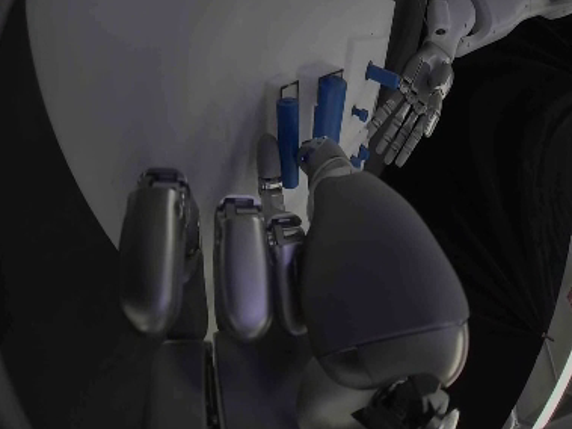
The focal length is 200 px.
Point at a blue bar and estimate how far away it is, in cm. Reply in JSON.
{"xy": [390, 80], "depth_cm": 25.5}
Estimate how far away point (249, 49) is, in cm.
11.2
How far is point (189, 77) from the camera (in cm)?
8.9
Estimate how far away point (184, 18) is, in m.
0.073
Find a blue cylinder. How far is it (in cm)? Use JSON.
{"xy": [332, 89], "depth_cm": 17.2}
